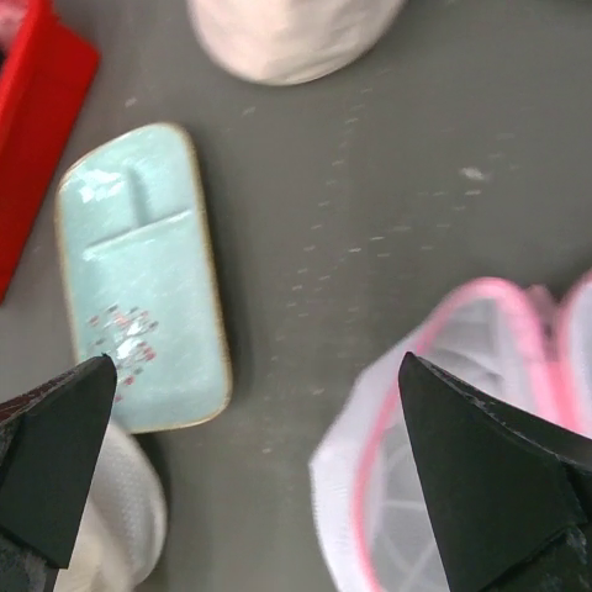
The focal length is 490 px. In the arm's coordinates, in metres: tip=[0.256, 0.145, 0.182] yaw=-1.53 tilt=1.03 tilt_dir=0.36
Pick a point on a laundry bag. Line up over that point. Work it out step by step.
Laundry bag: pixel (580, 363)
Where the gripper would land: (387, 352)
Offset right in the image ≈ 0.097 m
Offset up in the image ≈ -0.002 m
Image right, in the arm's axes = (cos(yaw), sin(yaw)) = (cos(-1.53), sin(-1.53)) = (0.041, -0.999)
Image up, in the arm's axes = (-sin(yaw), cos(yaw)) = (0.999, 0.041)
Move = offset right * image right + offset up * image up = 0.097 * (0.041, -0.999) + (-0.002) * (0.999, 0.041) = (0.002, -0.097) m
Goal = tip + move = (0.256, 0.145) + (0.002, -0.097) = (0.258, 0.048) m
Distance to move = sqrt(0.002^2 + (-0.097)^2) = 0.097 m
Lined up before moving (within 0.02 m)? 0.097 >= 0.02, so no
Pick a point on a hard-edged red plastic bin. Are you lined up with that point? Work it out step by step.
Hard-edged red plastic bin: pixel (51, 64)
Where the gripper would land: (387, 352)
Offset right in the image ≈ -0.238 m
Offset up in the image ≈ 0.216 m
Image right, in the arm's axes = (cos(yaw), sin(yaw)) = (cos(-1.53), sin(-1.53)) = (0.041, -0.999)
Image up, in the arm's axes = (-sin(yaw), cos(yaw)) = (0.999, 0.041)
Move = offset right * image right + offset up * image up = -0.238 * (0.041, -0.999) + 0.216 * (0.999, 0.041) = (0.206, 0.247) m
Goal = tip + move = (0.256, 0.145) + (0.206, 0.247) = (0.462, 0.392) m
Distance to move = sqrt(0.206^2 + 0.247^2) = 0.322 m
Lined up (within 0.02 m)? 0.322 >= 0.02, so no
